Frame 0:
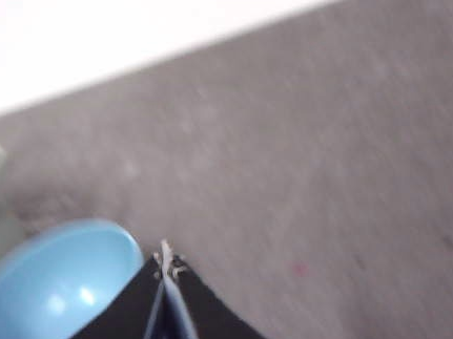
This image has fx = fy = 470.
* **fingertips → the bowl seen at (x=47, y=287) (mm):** 233
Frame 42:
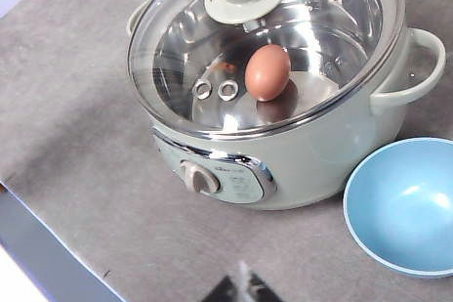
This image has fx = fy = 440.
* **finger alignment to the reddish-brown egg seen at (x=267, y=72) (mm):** right: 25, up: 33
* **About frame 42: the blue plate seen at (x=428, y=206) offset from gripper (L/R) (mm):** right: 163
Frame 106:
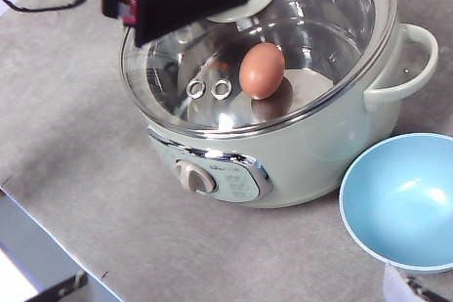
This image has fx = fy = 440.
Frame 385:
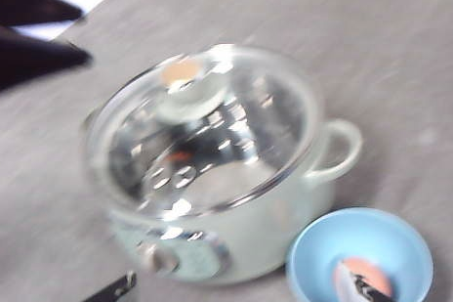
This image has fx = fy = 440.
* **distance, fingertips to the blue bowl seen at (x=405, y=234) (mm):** 305
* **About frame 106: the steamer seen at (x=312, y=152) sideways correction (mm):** right: 56
